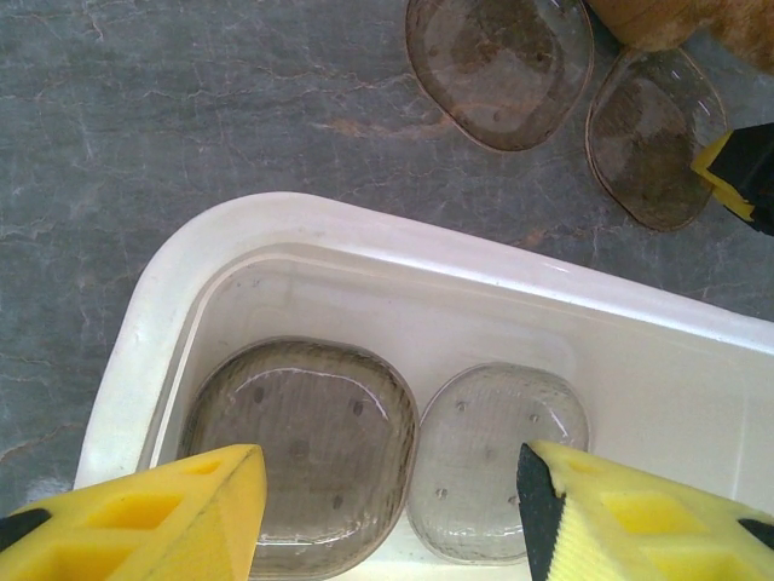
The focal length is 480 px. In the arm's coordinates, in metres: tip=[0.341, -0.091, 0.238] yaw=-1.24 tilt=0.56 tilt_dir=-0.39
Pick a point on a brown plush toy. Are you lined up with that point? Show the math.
Brown plush toy: at (648, 24)
Spot straight below the gripper: (261, 340)
Offset right in the image ≈ 0.270 m
Offset up in the image ≈ 0.212 m
Image right, in the arm's axes = (cos(yaw), sin(yaw)) = (cos(-1.24), sin(-1.24)) = (0.325, -0.946)
Image up, in the arm's axes = (-sin(yaw), cos(yaw)) = (0.946, 0.325)
Move = offset right × image right + offset up × image up = 0.270 × (0.325, -0.946) + 0.212 × (0.946, 0.325) = (0.288, -0.187) m
Target = tip + move = (0.341, -0.091) + (0.288, -0.187) = (0.629, -0.278) m
Distance to move = √(0.288² + (-0.187)²) = 0.343 m
Lined up (within 0.02 m)? 0.343 ≥ 0.02, so no
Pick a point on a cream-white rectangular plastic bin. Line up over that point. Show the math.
Cream-white rectangular plastic bin: at (670, 374)
Spot straight below the gripper: (261, 340)
Offset right in the image ≈ 0.245 m
Offset up in the image ≈ -0.029 m
Image right, in the arm's axes = (cos(yaw), sin(yaw)) = (cos(-1.24), sin(-1.24)) = (0.325, -0.946)
Image up, in the arm's axes = (-sin(yaw), cos(yaw)) = (0.946, 0.325)
Move = offset right × image right + offset up × image up = 0.245 × (0.325, -0.946) + (-0.029) × (0.946, 0.325) = (0.052, -0.241) m
Target = tip + move = (0.341, -0.091) + (0.052, -0.241) = (0.393, -0.332) m
Distance to move = √(0.052² + (-0.241)²) = 0.247 m
Lined up before the move (within 0.02 m)? 0.247 ≥ 0.02, so no
